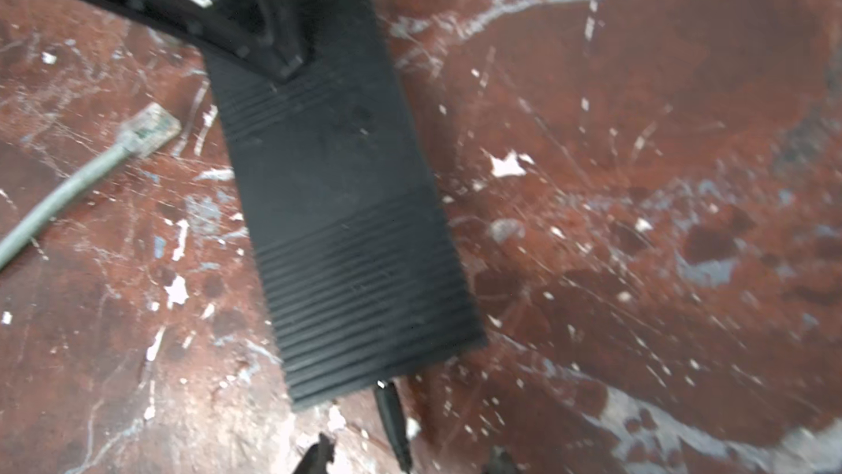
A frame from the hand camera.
[request] Pushing a blind up over this picture from the bottom, which disappears first: the plug at <393, 417> or the switch at <341, 203>?
[reply] the plug
[request] Does a band rising from the image's bottom edge touch the plug at <393, 417> before it touches the switch at <341, 203>?
[reply] yes
